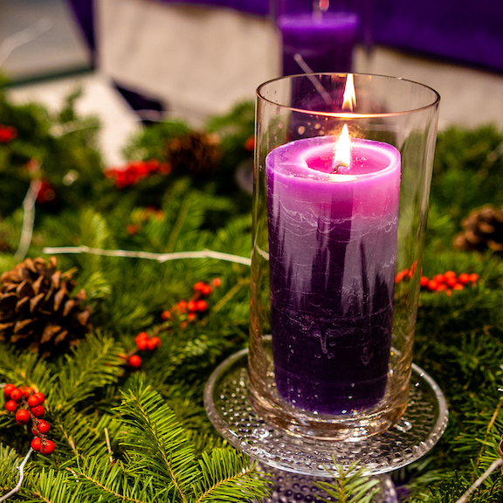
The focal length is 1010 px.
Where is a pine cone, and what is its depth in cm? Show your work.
Pixel: (38, 308)
Edge pixels: (0, 284), (83, 336)
Size in pixels = √((83 − 0)² + (336 − 284)²) = 98 px
Real size ≈ 6.5 cm
Depth = focal length × real size / size in pixels = 1010 × 6.5 / 98 = 67.0 cm
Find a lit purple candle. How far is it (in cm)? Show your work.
Pixel: (333, 272)
Edge pixels: (330, 412), (343, 128)
Size in pixels = √((343 − 330)² + (412 − 128)²) = 284 px
Real size ≈ 15.2 cm
Depth = focal length × real size / size in pixels = 1010 × 15.2 / 284 = 54.1 cm
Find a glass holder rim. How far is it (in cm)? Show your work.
Pixel: (321, 450)
Edge pixels: (208, 416), (438, 437)
Size in pixels = √((438 − 208)² + (437 − 416)²) = 231 px
Real size ≈ 12.9 cm
Depth = focal length × real size / size in pixels = 1010 × 12.9 / 231 = 56.4 cm
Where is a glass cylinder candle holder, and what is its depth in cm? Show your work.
Pixel: (339, 251)
Edge pixels: (323, 436), (351, 74)
Size in pixels = √((351 − 323)² + (436 − 74)²) = 363 px
Real size ≈ 19.7 cm
Depth = focal length × real size / size in pixels = 1010 × 19.7 / 363 = 54.8 cm
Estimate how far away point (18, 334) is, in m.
0.666
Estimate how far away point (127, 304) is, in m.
0.724
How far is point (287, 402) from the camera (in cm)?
57.5
